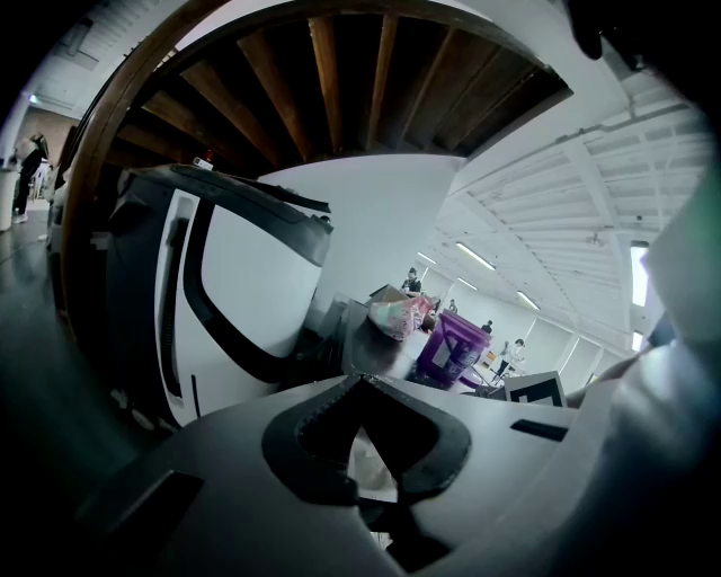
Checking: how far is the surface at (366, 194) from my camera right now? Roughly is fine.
Approximately 5 feet.
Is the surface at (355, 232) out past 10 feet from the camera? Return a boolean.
False
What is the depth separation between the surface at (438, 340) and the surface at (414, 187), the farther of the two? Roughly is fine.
Approximately 3 feet.
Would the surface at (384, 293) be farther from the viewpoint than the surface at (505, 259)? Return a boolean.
False
